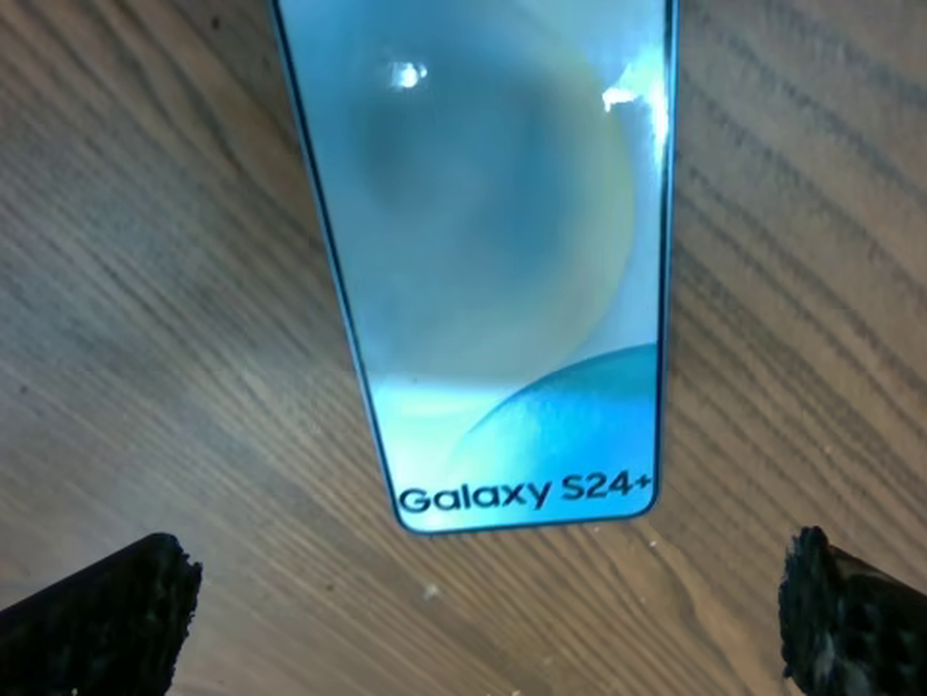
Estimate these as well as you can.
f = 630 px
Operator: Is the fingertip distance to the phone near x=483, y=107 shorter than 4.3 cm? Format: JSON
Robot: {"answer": false}
